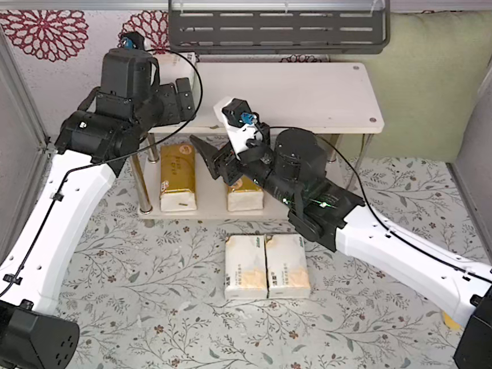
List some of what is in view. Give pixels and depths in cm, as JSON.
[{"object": "green fabric cushion", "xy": [423, 85], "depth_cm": 100.1}]
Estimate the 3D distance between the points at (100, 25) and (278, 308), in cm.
77.0
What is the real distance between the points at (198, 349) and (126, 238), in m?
0.32
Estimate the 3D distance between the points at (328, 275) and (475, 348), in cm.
50.1
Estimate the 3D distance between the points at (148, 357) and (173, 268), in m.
0.20
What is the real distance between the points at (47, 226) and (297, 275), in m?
0.58
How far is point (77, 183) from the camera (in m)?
0.48
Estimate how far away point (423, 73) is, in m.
0.99
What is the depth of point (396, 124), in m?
1.07
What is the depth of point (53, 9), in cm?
98.1
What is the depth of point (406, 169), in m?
1.17
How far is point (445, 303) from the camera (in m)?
0.49
